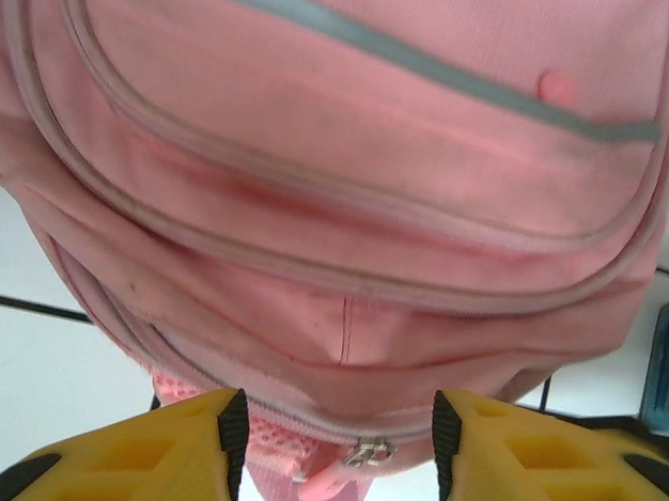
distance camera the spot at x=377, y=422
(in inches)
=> Its depth is about 5.2 inches.
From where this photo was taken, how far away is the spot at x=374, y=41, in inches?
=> Roughly 5.7 inches from the viewpoint.
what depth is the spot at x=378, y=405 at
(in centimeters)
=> It's 13.4 centimeters away.
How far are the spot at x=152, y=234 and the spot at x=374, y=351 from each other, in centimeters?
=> I'd say 8.1 centimeters.
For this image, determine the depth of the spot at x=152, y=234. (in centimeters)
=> 12.8 centimeters or so.
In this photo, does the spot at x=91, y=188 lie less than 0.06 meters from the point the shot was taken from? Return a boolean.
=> false
